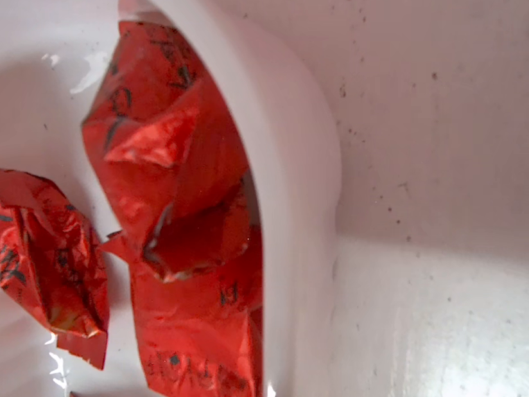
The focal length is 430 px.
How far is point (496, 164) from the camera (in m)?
0.106
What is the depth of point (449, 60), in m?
0.107
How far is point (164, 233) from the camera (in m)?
0.110
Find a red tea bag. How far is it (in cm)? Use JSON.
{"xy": [160, 134], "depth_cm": 10.6}
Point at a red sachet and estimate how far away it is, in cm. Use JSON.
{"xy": [40, 241], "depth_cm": 16.3}
